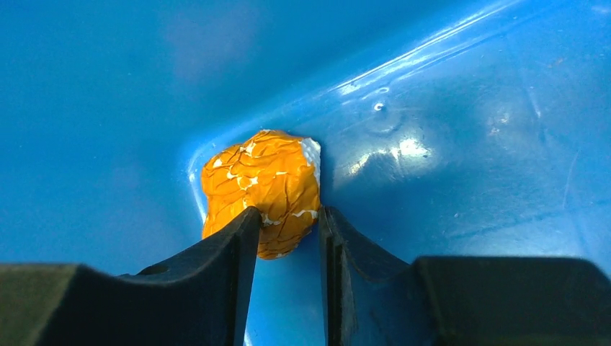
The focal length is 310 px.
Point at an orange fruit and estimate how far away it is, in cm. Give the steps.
Location: (261, 174)
Edge pixels: (260, 131), (260, 257)
Size in the image = 257 − 131 = 126 px
Physical size ≈ 6.2 cm
Depth = focal length × physical size / size in the image = 310 × 6.2 / 126 = 15.3 cm
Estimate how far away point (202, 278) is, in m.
0.065
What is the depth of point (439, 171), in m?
0.136
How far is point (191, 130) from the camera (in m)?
0.170
